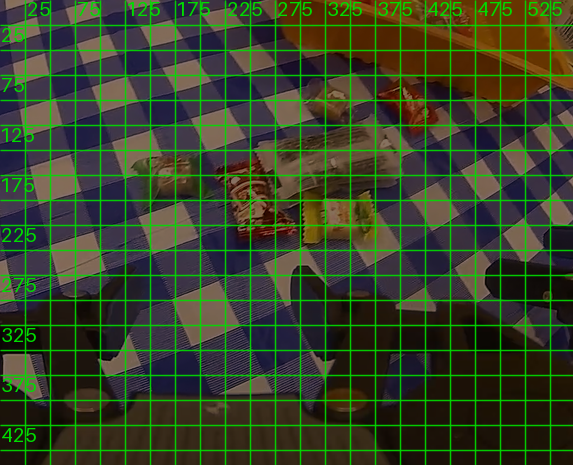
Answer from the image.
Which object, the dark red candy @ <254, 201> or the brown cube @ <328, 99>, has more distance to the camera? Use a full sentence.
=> Seen from the camera, of the dark red candy @ <254, 201> and the brown cube @ <328, 99> the further one is the brown cube.
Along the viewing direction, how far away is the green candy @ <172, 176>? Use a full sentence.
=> The green candy @ <172, 176> is at a depth of 0.246 metres.
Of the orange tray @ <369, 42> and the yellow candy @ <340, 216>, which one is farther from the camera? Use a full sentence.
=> Looking at the yellow candy @ <340, 216> and the orange tray @ <369, 42>, the one further back is the orange tray.
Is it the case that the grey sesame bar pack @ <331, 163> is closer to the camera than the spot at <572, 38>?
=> yes
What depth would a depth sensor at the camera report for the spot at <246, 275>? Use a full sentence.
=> The image puts the spot at <246, 275> at a depth of 0.243 metres.
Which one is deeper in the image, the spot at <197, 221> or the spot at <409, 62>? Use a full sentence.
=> Of the spot at <409, 62> and the spot at <197, 221>, the one farther from the camera is the spot at <409, 62>.
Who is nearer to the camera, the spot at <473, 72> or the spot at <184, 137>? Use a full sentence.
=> Between the spot at <473, 72> and the spot at <184, 137>, the lens is nearest to the spot at <184, 137>.
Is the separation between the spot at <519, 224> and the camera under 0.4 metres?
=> yes
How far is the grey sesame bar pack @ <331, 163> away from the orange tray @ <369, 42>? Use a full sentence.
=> In the real scene, the grey sesame bar pack @ <331, 163> and the orange tray @ <369, 42> are separated by 0.124 metres, point to point.
